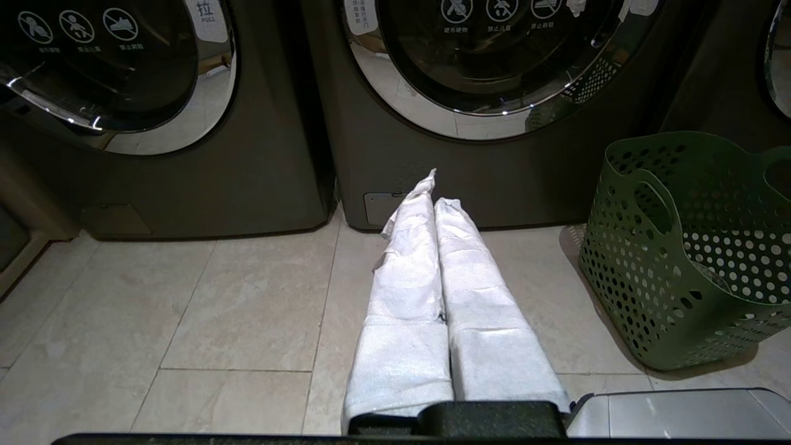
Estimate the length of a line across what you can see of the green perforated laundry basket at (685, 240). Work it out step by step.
Real size ≈ 46.0 cm
Endpoints: (685, 131), (685, 366)
Size in the image = 366 − 131 = 235 px
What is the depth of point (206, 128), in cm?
83.3
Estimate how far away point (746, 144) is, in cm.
83.0
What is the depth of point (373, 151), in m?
0.875
